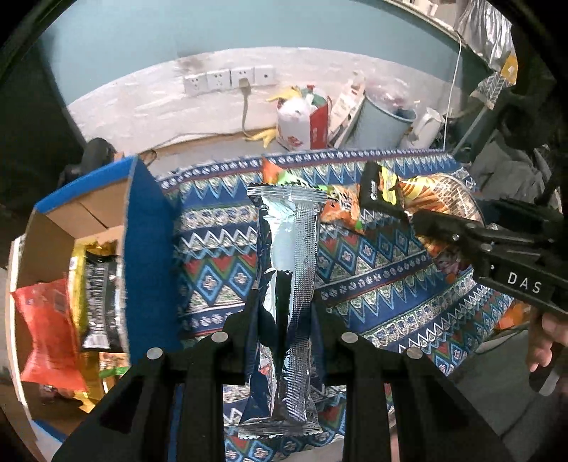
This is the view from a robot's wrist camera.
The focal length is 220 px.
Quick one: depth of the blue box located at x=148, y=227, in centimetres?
18.3 cm
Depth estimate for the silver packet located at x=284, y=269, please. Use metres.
0.110 m
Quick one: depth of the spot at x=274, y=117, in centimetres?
82.7 cm
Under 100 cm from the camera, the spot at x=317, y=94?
yes
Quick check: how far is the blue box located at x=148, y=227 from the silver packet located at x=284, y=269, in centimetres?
15.3 cm
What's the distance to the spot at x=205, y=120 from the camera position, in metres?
0.748 m
